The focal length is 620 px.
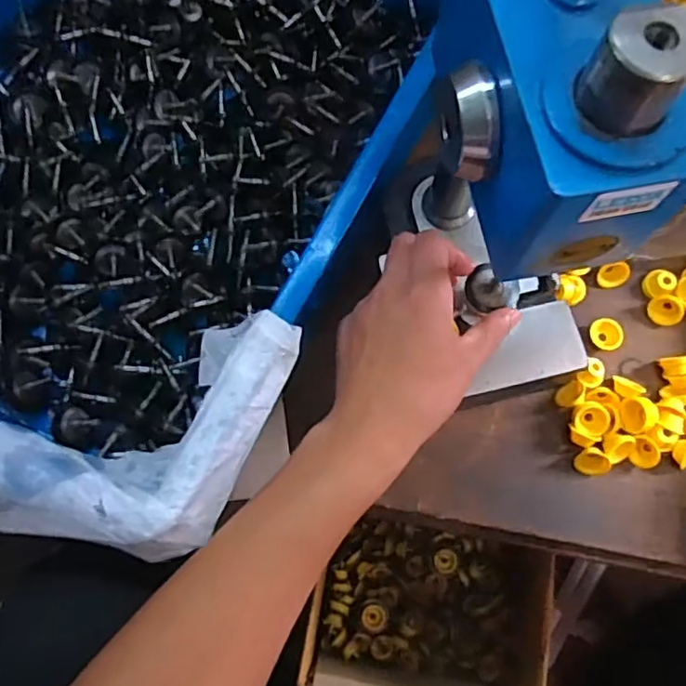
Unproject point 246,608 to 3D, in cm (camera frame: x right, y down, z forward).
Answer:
(-4.5, 12.4, 29.2)

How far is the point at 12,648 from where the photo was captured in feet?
1.24

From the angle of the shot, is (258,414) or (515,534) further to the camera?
(515,534)

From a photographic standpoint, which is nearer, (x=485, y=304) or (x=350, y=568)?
(x=485, y=304)

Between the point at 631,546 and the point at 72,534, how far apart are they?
1.211 ft

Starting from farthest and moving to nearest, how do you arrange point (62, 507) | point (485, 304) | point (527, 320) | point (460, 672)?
point (460, 672) → point (527, 320) → point (485, 304) → point (62, 507)

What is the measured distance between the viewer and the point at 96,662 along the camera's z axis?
0.985 feet

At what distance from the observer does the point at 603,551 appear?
0.45m

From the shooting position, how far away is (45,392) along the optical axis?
1.431 feet

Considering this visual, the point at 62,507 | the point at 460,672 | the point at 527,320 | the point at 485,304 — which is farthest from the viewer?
the point at 460,672

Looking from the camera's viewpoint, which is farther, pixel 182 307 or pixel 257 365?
pixel 182 307

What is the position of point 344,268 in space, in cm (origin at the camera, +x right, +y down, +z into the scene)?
(0.1, -5.7, 47.1)

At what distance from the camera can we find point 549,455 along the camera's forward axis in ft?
1.52

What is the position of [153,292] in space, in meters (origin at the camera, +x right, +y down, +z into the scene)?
(-0.138, -0.037, 0.456)

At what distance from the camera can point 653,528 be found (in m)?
0.45

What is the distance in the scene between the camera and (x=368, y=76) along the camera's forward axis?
505mm

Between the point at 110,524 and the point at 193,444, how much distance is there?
0.184 ft

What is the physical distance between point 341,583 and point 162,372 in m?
0.40

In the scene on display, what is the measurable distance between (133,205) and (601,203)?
0.36m

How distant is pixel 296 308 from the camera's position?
14.15 inches

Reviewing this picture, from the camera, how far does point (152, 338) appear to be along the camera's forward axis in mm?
447

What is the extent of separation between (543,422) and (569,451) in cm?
2.8

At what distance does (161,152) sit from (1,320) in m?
0.17
